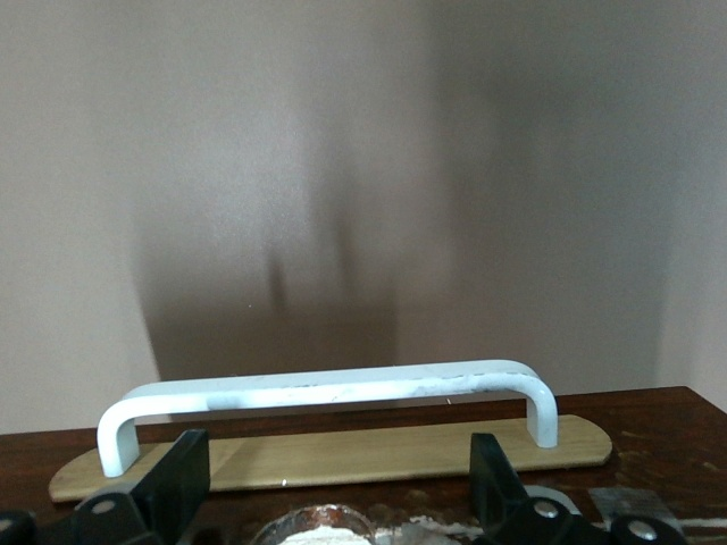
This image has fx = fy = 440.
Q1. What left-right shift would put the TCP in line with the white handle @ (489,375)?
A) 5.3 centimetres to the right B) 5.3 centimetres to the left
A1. A

